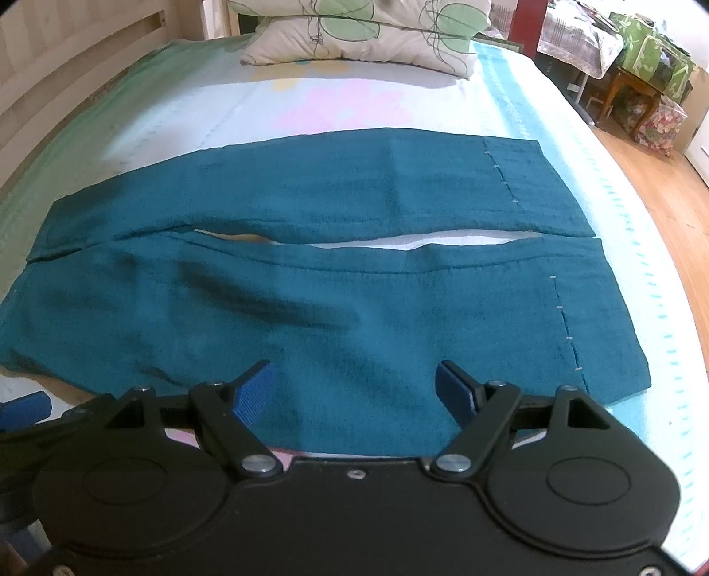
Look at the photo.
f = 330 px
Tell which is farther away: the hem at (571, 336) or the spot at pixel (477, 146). The spot at pixel (477, 146)
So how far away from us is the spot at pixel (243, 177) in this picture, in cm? 38.9 centimeters
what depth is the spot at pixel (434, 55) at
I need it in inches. 22.8 inches
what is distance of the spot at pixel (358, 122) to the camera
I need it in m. 0.471 meters
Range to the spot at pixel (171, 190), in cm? 38.0 centimeters
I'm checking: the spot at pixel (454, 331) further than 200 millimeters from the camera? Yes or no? Yes
